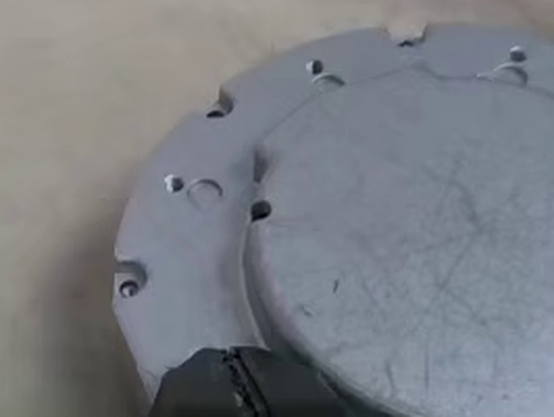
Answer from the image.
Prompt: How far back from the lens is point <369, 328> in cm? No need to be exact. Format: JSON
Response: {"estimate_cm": 11}

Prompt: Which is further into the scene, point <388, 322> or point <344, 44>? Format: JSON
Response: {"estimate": "point <344, 44>"}

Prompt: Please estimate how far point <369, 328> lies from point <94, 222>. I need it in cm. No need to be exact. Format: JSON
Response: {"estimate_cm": 6}

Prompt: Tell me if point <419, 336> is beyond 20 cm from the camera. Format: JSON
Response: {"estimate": false}

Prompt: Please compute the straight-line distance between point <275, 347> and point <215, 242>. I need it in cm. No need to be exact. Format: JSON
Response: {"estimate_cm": 2}

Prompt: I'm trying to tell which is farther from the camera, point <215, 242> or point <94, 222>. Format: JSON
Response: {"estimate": "point <94, 222>"}

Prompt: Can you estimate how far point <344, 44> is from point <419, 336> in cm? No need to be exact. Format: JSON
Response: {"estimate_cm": 6}

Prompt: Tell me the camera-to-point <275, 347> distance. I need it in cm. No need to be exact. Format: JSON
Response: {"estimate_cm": 10}

